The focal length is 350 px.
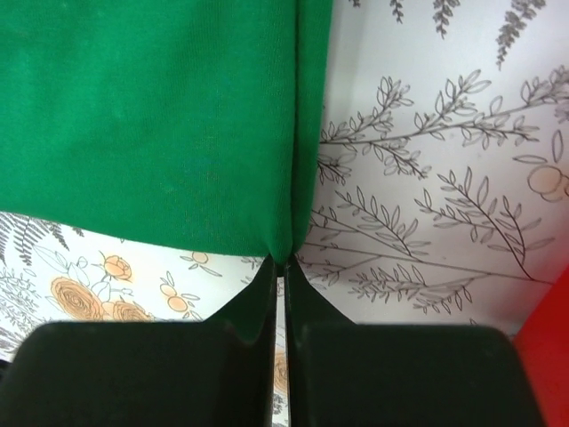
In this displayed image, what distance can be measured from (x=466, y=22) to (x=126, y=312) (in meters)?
0.22

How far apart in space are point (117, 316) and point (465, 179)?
207 mm

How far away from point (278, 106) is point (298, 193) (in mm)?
32

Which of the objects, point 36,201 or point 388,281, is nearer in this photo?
point 388,281

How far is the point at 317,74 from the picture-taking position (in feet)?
0.36

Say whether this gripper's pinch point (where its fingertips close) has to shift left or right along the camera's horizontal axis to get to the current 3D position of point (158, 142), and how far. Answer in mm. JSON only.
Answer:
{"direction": "left", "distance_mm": 49}

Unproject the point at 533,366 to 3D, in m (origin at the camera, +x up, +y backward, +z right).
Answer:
(-0.050, -0.116, 0.084)

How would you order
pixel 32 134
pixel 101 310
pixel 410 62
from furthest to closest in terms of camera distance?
pixel 101 310
pixel 32 134
pixel 410 62

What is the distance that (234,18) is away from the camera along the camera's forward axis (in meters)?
0.11

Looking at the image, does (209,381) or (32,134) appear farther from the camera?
(32,134)

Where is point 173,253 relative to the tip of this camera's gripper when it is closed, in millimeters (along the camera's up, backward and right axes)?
(1, -24, -54)

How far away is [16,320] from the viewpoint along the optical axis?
0.859 ft

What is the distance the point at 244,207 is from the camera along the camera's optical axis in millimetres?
139

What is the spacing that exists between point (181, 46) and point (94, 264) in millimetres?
138

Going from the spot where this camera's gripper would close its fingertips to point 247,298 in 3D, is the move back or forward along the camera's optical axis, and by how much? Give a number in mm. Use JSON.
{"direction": "back", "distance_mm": 54}

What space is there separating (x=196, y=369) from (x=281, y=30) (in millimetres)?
102

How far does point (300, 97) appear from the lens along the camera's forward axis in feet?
0.38

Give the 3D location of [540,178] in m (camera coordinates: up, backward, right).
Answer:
(0.012, -0.108, 0.080)

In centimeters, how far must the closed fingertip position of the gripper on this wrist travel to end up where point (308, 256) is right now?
1.2

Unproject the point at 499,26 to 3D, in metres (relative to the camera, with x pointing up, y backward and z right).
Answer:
(0.051, -0.092, 0.057)

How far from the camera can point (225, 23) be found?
10.9 centimetres

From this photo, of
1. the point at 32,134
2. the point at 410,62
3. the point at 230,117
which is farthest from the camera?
the point at 32,134

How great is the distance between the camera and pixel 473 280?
0.433 feet

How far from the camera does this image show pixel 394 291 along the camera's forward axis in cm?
14.5

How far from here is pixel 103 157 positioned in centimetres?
14.9

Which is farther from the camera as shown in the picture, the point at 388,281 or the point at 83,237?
the point at 83,237

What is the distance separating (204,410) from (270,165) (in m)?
0.10
